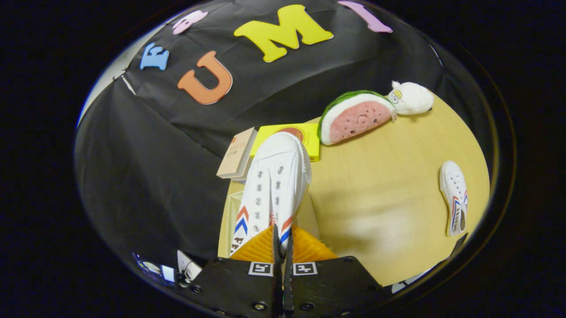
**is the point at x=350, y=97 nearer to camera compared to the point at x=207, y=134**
yes

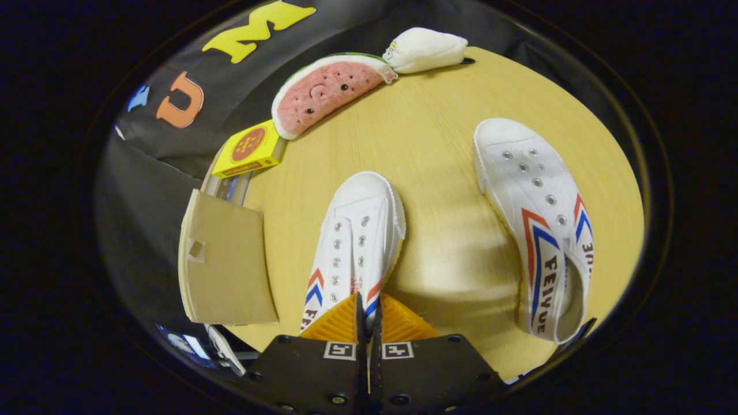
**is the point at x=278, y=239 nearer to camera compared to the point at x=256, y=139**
yes

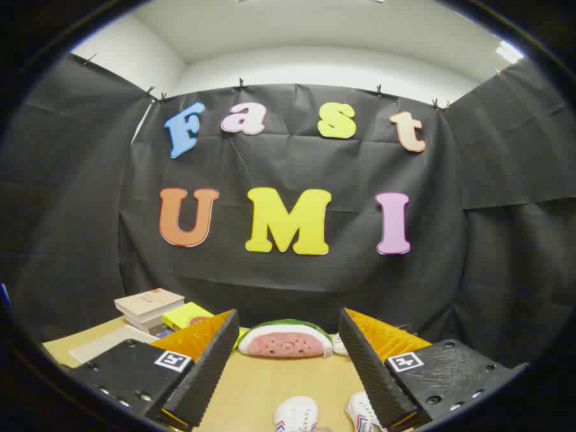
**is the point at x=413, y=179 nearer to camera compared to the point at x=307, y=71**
yes

